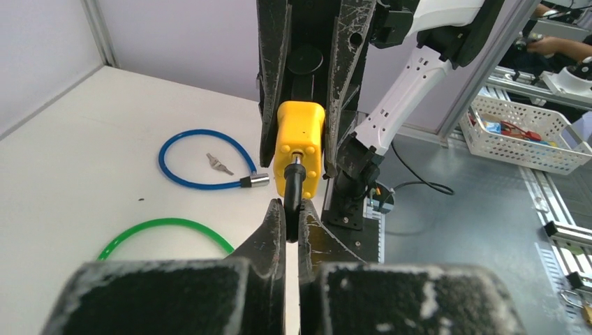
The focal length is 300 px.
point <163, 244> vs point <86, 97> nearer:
Point <163, 244>.
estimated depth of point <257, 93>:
89.5 cm.
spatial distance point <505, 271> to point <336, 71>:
62.1 cm.
